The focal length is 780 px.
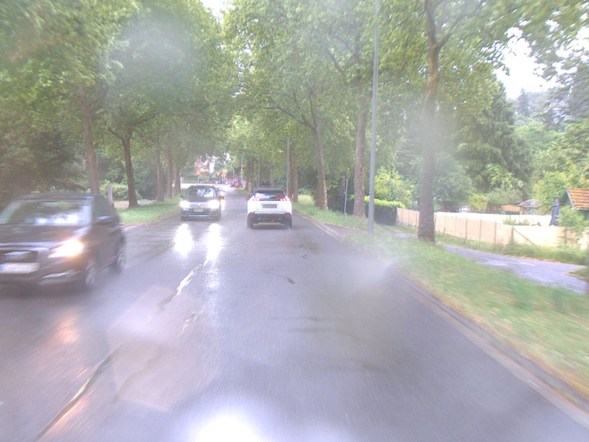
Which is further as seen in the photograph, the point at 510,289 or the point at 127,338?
the point at 510,289

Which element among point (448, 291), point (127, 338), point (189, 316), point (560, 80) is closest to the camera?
point (127, 338)

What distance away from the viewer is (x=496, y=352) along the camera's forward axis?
760 centimetres

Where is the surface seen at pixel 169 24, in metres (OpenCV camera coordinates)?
(-6.24, -9.40, 39.00)

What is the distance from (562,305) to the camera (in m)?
9.67

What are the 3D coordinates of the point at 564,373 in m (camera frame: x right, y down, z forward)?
(2.26, 1.21, 6.56)

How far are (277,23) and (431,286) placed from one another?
27344 mm

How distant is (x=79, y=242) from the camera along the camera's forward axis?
39.0 ft

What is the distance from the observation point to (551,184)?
57.9m

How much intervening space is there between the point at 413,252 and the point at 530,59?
479 inches

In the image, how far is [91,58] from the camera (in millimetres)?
24796

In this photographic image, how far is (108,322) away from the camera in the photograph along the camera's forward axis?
9093 millimetres

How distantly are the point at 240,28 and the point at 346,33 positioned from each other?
25.3ft

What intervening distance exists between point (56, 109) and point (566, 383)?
43605 mm

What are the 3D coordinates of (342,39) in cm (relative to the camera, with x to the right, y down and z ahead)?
(227, -819, 3682)

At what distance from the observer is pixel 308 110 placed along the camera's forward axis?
52212 millimetres

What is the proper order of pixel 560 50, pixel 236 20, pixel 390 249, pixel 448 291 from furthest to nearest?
pixel 236 20 > pixel 560 50 > pixel 390 249 > pixel 448 291

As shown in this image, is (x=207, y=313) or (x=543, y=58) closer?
(x=207, y=313)

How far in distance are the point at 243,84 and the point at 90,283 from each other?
127 ft

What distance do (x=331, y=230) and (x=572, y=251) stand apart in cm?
1130

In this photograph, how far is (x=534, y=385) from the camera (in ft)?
20.7

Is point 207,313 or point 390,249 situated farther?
point 390,249

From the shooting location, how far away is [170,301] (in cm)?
1045
